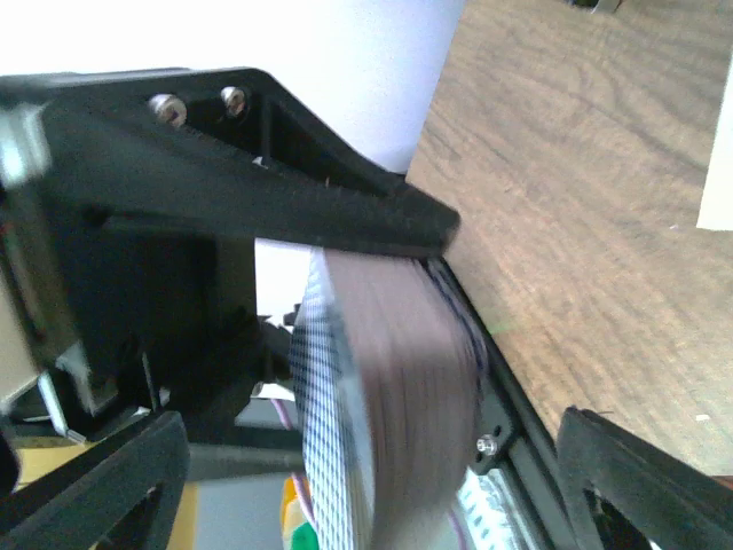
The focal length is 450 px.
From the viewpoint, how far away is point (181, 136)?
0.08 meters

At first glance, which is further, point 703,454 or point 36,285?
point 703,454

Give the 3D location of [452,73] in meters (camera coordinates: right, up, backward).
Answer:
(0.093, 0.211, -0.467)

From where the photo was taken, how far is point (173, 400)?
0.13 meters

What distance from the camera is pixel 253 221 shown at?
83 millimetres

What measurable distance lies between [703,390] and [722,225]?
0.08 m

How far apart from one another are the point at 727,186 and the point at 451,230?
0.17 metres

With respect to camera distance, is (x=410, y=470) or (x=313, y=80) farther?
(x=313, y=80)

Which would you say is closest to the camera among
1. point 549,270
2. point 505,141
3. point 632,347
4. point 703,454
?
point 703,454

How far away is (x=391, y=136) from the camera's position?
1.961 feet

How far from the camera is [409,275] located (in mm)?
80

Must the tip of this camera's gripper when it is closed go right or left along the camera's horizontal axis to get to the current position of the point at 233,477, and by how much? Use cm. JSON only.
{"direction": "left", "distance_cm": 3.8}

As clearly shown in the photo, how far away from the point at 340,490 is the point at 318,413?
0.02 m

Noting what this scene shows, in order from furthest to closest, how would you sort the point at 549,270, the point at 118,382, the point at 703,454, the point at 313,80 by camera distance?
the point at 313,80 → the point at 549,270 → the point at 703,454 → the point at 118,382

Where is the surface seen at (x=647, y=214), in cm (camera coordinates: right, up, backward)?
(15.5, 3.3, -24.3)

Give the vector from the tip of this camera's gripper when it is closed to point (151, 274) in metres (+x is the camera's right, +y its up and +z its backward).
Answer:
(-0.054, 0.035, -0.015)

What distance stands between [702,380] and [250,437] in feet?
0.69

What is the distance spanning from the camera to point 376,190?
0.10 meters

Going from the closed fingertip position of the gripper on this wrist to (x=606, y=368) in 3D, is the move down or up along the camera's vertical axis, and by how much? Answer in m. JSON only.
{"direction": "down", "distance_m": 0.021}

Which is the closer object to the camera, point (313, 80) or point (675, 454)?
point (675, 454)

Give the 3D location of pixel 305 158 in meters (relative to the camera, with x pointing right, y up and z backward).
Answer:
(-0.015, 0.029, -0.111)

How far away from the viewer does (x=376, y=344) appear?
64 mm

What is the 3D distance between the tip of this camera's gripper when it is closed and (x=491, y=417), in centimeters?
28.1

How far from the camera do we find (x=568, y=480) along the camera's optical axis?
0.09 meters

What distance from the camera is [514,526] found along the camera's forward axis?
321 mm

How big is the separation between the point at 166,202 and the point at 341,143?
4.4cm

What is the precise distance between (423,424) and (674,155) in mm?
241
